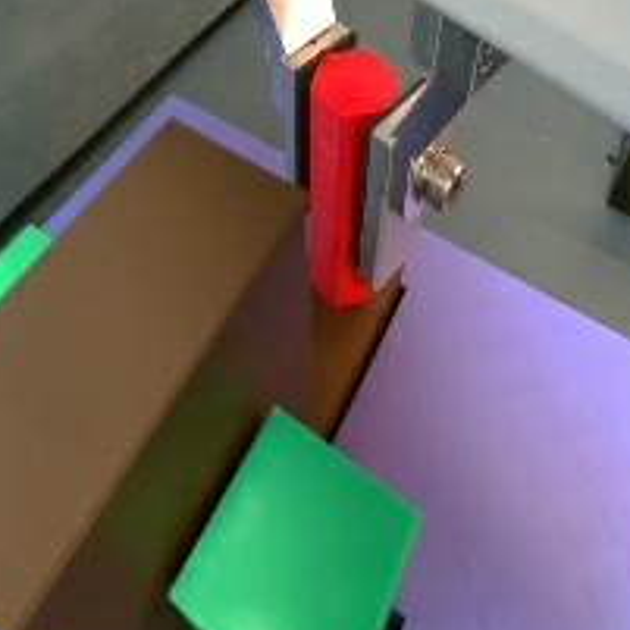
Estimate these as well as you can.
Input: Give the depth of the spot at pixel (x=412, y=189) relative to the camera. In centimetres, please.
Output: 11.8 cm
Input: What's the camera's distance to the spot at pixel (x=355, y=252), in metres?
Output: 0.144 m
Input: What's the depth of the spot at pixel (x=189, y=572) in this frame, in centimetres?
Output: 7.6 cm
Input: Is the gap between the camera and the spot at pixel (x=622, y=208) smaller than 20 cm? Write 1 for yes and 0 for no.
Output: 0
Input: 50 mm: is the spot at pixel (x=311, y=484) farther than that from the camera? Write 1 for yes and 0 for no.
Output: 1
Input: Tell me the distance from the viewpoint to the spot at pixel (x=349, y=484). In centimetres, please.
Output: 8.3 cm
